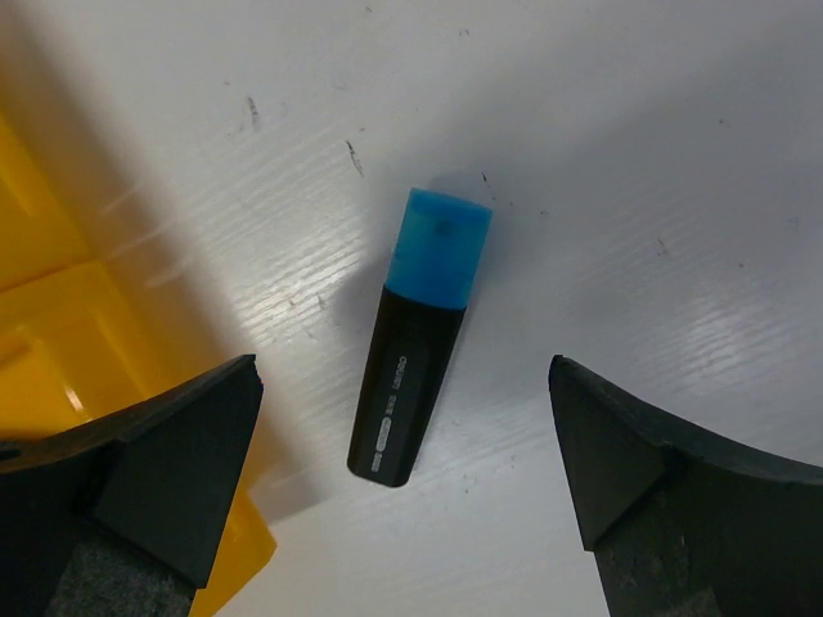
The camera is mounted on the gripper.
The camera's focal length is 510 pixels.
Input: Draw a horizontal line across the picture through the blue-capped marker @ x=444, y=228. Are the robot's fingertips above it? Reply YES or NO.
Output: NO.
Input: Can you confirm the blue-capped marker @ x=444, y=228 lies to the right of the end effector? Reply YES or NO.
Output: YES.
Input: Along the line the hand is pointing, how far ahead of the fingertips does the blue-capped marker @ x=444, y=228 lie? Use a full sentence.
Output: The forward offset of the blue-capped marker @ x=444, y=228 from the gripper's fingertips along the tool axis is 3.2 centimeters.
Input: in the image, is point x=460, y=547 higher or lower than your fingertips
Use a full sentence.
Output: Point x=460, y=547 is lower in the image.
